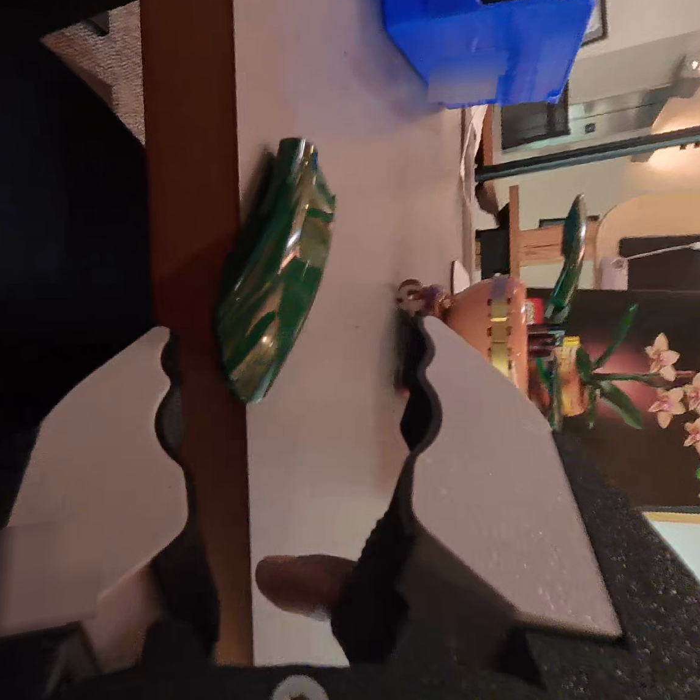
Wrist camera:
depth of point (197, 459) relative to point (104, 499), how much more
[cm] Return JSON.
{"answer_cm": 6.4}
nearer the camera? point (32, 414) or point (95, 673)
Return JSON.
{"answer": "point (95, 673)"}
Now find how far point (32, 414) is from point (503, 448). [cm] Return JSON.
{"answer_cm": 20.5}
